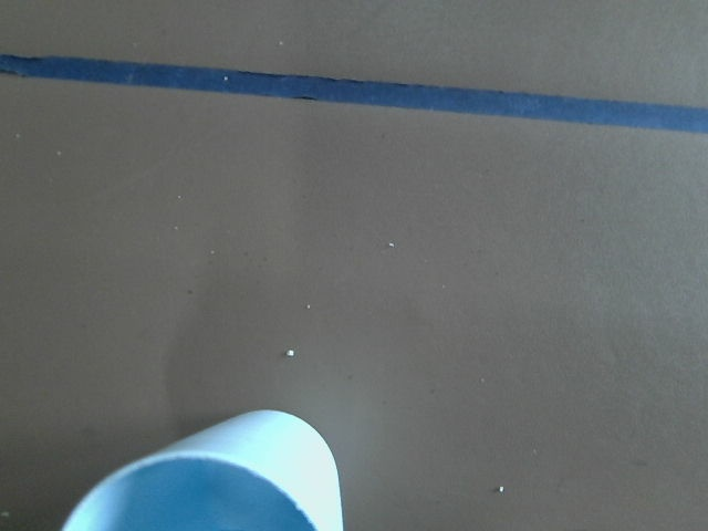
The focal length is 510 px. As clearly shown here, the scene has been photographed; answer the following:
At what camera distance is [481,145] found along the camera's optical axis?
0.208 m

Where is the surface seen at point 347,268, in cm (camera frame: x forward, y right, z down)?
(21.0, -0.3, 0.2)

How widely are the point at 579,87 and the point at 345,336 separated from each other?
0.452 feet

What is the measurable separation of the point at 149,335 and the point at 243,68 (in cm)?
11.9

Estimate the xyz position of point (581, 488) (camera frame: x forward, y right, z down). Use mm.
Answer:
(203, 90, 89)

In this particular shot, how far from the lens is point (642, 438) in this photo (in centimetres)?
20.2

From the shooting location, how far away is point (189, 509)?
19.5cm

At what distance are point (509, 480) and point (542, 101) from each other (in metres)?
0.153

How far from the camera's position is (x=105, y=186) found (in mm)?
217

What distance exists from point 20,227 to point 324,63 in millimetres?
147

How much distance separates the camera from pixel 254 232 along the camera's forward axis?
0.212 meters

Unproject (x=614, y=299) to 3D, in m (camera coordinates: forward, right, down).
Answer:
(0.204, 0.103, 0.014)

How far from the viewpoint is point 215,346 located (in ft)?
0.698

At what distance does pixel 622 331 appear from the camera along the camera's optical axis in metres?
0.203

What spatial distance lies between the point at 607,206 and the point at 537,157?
34 mm

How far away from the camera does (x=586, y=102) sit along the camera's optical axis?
20.5 centimetres

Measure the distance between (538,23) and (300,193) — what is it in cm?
11.8

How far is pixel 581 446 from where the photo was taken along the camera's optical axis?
0.203m
